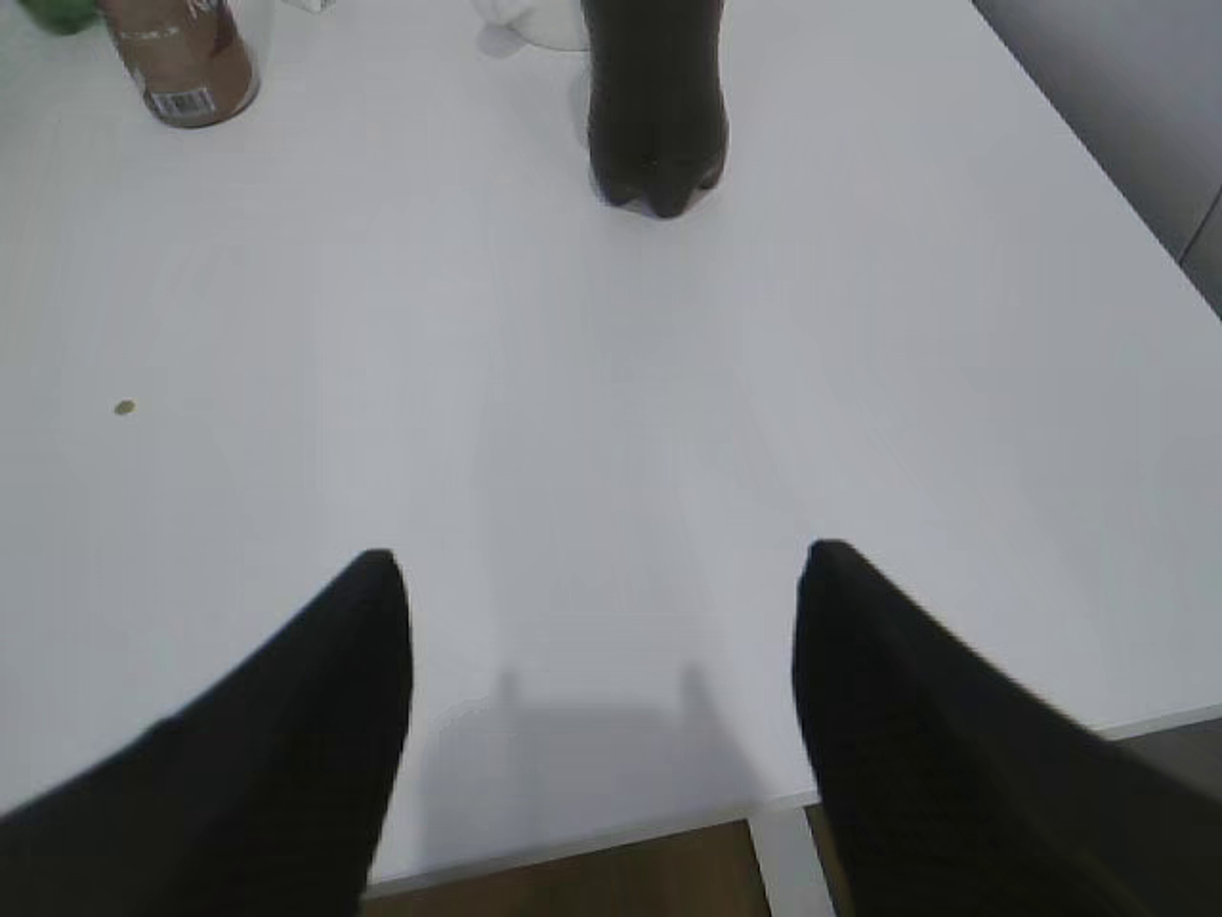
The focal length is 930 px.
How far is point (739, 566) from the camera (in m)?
0.297
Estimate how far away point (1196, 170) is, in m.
0.376
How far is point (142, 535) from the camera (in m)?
0.321
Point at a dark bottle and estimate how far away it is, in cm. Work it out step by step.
Location: (653, 98)
Opposite edges: (589, 111), (725, 105)
Apparent span = sqrt((725 - 589)^2 + (111 - 105)^2) = 136 px
Physical span: about 5.2 cm
Depth = focal length * physical span / apparent span = 930 * 5.2 / 136 = 35.6 cm
